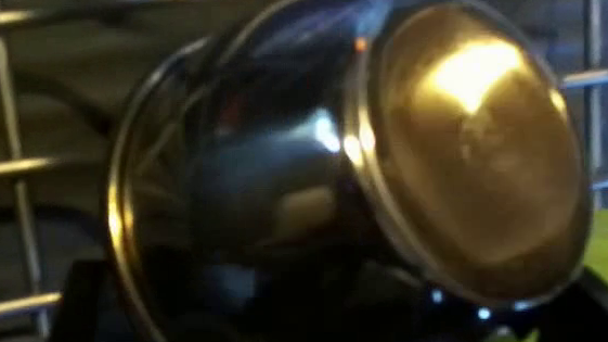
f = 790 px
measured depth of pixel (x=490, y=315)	5.0 in
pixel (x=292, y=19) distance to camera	5.5 in
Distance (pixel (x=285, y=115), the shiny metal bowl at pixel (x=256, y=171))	0.4 in
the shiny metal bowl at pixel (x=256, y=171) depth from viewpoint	4.9 in
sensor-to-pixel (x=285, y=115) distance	4.9 in
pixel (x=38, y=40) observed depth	7.2 in
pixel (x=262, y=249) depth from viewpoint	4.9 in
